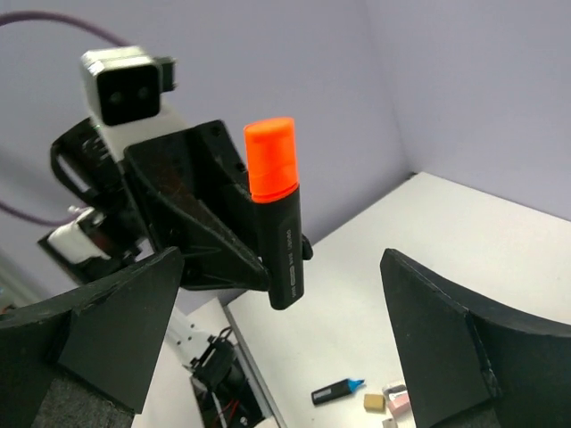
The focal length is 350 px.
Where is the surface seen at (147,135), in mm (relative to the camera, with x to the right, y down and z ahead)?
(-98, -51, 235)

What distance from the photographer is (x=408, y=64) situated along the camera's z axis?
872mm

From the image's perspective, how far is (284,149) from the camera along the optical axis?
0.156 meters

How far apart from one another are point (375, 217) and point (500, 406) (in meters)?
0.929

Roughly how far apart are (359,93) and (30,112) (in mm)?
751

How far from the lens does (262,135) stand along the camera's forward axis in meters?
0.149

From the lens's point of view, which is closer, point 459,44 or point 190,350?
point 190,350

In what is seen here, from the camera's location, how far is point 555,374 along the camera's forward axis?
52mm

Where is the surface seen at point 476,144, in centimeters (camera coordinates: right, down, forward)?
(43.3, -15.9, 82.2)

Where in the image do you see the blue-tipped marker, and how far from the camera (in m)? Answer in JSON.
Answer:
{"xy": [337, 390], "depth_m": 0.615}

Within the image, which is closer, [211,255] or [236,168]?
[211,255]

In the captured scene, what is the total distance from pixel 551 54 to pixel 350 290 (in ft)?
1.904

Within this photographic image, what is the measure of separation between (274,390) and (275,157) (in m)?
0.646

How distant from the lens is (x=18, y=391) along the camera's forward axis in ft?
0.212

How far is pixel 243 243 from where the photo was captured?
0.651 feet

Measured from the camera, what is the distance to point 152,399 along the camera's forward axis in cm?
78.4

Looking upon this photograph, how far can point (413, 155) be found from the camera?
1.070 metres

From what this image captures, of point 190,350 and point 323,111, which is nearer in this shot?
point 190,350
